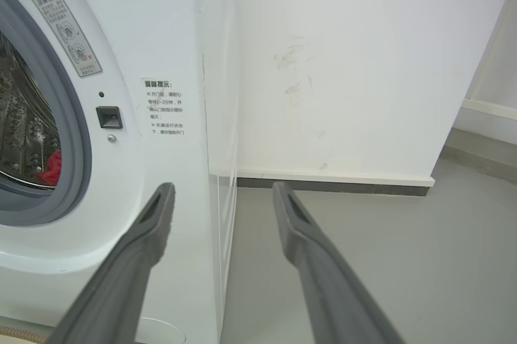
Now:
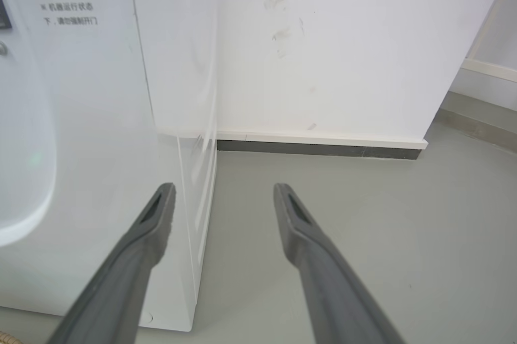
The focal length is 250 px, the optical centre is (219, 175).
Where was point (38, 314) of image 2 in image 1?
hidden
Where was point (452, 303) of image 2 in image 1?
[461, 334]
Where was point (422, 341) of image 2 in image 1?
out of view
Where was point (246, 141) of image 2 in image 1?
[263, 179]
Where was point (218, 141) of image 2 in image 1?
[238, 178]
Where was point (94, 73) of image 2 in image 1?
[177, 156]
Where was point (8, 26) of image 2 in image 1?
[120, 126]
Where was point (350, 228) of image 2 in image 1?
[362, 262]
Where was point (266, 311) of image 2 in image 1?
[286, 337]
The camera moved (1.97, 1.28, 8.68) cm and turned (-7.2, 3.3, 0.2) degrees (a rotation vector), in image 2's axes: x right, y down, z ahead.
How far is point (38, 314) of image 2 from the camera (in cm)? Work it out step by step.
Match in image 1: hidden, so can't triangulate
Depth ≈ 44.2 cm
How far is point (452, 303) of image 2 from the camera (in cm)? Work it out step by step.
Match in image 1: (461, 334)
Lens distortion: too large to triangulate
Depth ≈ 46.0 cm
